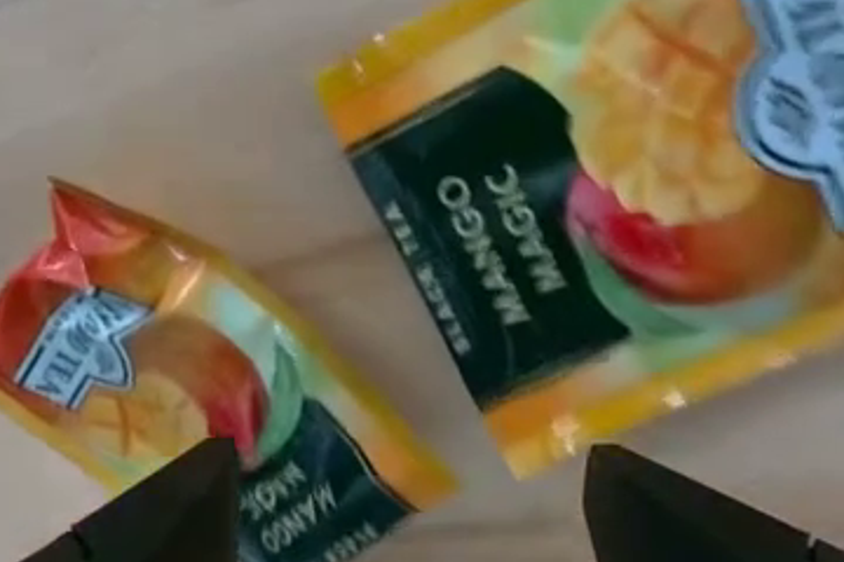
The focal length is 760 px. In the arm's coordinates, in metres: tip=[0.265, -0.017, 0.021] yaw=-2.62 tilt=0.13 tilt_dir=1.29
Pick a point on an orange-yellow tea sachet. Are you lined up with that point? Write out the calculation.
Orange-yellow tea sachet: at (141, 354)
Going straight down, the gripper lands at: (424, 408)
Gap right in the image: about -0.046 m
Gap up in the image: about 0.009 m
Image right, in the arm's axes = (cos(yaw), sin(yaw)) = (cos(-2.62), sin(-2.62)) = (-0.867, -0.498)
Image up, in the arm's axes = (-sin(yaw), cos(yaw)) = (0.498, -0.867)
Move = gap right * image right + gap up * image up = -0.046 * (-0.867, -0.498) + 0.009 * (0.498, -0.867) = (0.044, 0.015) m
Goal = tip + move = (0.265, -0.017) + (0.044, 0.015) = (0.309, -0.002) m
Distance to move = sqrt(0.044^2 + 0.015^2) = 0.046 m
Lined up (within 0.02 m)? 0.046 >= 0.02, so no
